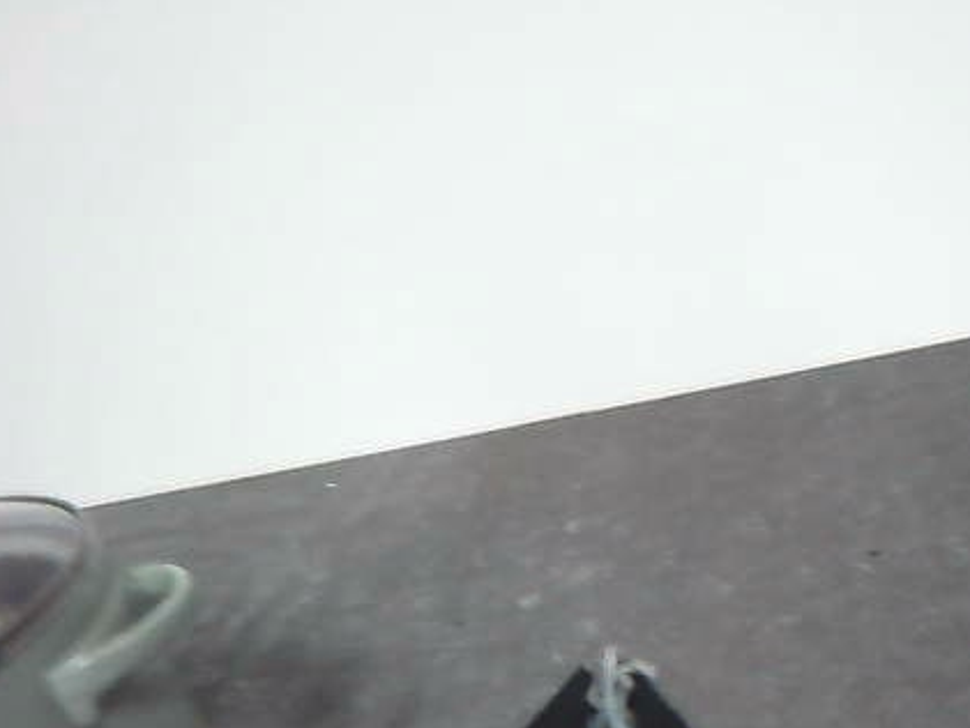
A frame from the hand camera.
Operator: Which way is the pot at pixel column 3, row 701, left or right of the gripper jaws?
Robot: Left
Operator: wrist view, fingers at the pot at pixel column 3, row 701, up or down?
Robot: Down
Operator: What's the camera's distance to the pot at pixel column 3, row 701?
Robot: 33.5 centimeters
